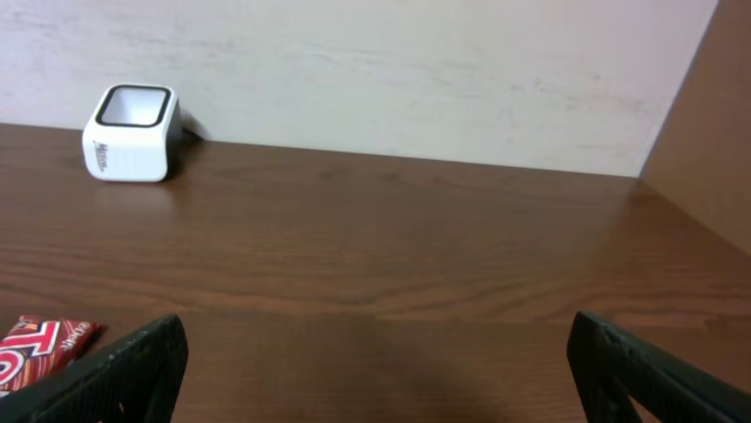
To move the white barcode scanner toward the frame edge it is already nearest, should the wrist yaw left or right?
Right.
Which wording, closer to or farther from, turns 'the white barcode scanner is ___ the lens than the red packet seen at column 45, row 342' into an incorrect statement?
Closer to.
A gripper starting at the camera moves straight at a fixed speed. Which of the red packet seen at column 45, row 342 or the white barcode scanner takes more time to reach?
The white barcode scanner.
